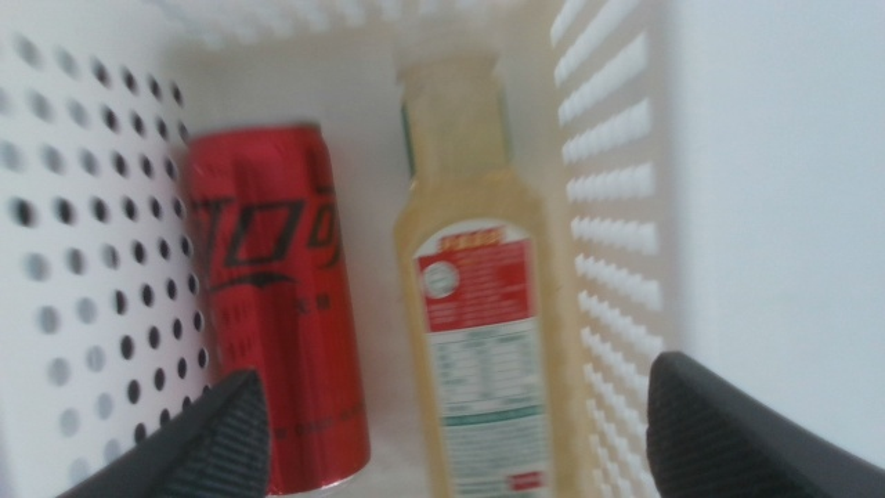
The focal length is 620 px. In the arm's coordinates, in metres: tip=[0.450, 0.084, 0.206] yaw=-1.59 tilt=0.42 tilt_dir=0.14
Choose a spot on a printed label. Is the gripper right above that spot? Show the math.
Printed label: pixel (484, 305)
Going straight down, the gripper lands at: (479, 343)
Gap right in the image ≈ 0.002 m
Gap up in the image ≈ 0.013 m
Image right, in the arm's axes = (cos(yaw), sin(yaw)) = (cos(-1.59), sin(-1.59)) = (-0.019, -1.000)
Image up, in the arm's axes = (-sin(yaw), cos(yaw)) = (1.000, -0.019)
Move = gap right × image right + gap up × image up = 0.002 × (-0.019, -1.000) + 0.013 × (1.000, -0.019) = (0.013, -0.002) m
New position = tip + move = (0.450, 0.084) + (0.013, -0.002) = (0.463, 0.082) m
Distance to move = √(0.013² + (-0.002)²) = 0.013 m
Lined up (within 0.02 m)? 0.013 < 0.02, so yes
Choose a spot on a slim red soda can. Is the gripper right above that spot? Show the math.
Slim red soda can: pixel (284, 296)
Going straight down, the gripper lands at: (479, 343)
Gap right in the image ≈ -0.069 m
Gap up in the image ≈ 0.019 m
Image right, in the arm's axes = (cos(yaw), sin(yaw)) = (cos(-1.59), sin(-1.59)) = (-0.019, -1.000)
Image up, in the arm's axes = (-sin(yaw), cos(yaw)) = (1.000, -0.019)
Move = gap right × image right + gap up × image up = -0.069 × (-0.019, -1.000) + 0.019 × (1.000, -0.019) = (0.020, 0.069) m
New position = tip + move = (0.450, 0.084) + (0.020, 0.069) = (0.470, 0.153) m
Distance to move = √(0.020² + 0.069²) = 0.072 m
Lined up (within 0.02 m)? 0.072 ≥ 0.02, so no
